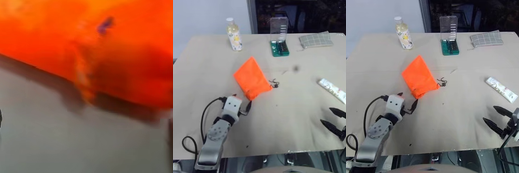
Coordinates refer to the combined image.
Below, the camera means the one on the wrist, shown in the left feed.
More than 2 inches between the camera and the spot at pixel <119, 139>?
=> Yes
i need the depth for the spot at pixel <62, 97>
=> 4.5 inches
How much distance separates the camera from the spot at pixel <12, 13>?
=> 4.9 inches
